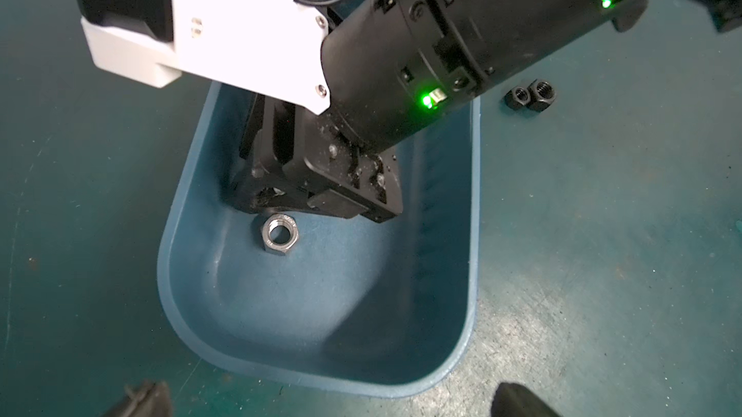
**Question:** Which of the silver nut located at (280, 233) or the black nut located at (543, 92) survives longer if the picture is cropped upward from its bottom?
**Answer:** The black nut.

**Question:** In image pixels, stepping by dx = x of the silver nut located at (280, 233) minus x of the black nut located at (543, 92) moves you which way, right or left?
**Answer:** Left.

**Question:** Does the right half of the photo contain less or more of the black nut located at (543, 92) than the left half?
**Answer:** More.

